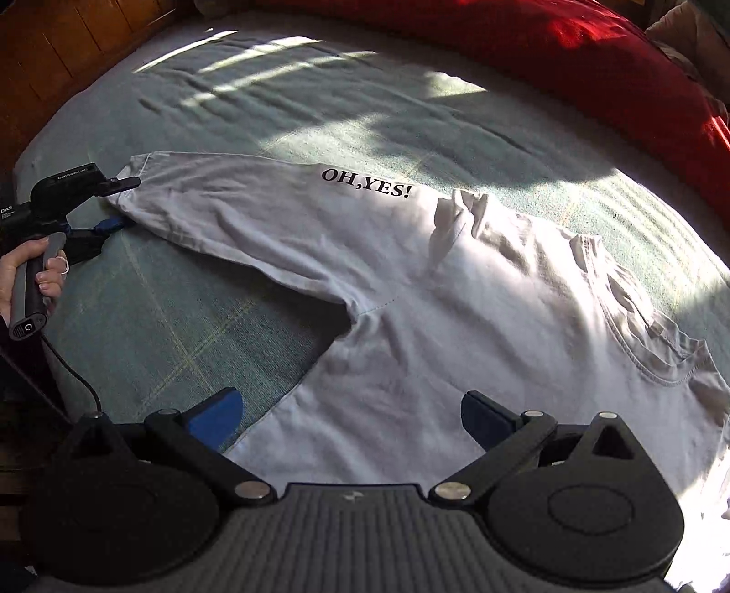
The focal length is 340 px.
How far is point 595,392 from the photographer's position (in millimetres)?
220

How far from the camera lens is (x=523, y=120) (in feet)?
1.161

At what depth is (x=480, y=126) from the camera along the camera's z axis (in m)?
0.351

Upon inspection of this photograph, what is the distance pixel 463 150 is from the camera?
33.5cm

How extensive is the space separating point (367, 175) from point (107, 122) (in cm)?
56.8

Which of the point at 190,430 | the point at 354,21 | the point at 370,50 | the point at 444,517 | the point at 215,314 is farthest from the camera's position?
the point at 354,21

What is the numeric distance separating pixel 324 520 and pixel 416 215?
0.284 m

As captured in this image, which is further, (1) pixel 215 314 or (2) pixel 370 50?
(2) pixel 370 50

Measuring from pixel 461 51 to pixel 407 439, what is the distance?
1.940 feet

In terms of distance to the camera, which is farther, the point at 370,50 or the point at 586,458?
the point at 370,50

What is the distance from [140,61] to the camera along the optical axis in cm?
57.7

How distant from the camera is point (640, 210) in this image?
0.948ft

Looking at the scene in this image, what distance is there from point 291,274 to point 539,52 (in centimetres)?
49.9

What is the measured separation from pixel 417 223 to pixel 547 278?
127mm

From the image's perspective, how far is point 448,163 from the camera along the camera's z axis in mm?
328

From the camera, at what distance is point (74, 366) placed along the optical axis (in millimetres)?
277

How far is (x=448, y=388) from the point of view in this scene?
0.239m

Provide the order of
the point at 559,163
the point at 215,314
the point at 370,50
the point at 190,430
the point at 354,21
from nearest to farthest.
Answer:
the point at 190,430, the point at 215,314, the point at 559,163, the point at 370,50, the point at 354,21

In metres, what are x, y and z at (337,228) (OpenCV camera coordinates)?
(-0.017, -0.078, 0.300)

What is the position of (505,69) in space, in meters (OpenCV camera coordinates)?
(0.242, -0.399, 0.406)

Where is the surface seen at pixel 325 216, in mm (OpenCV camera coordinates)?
(-29, -92, 306)

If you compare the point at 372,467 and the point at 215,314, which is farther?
the point at 215,314

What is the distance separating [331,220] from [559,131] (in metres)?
0.332
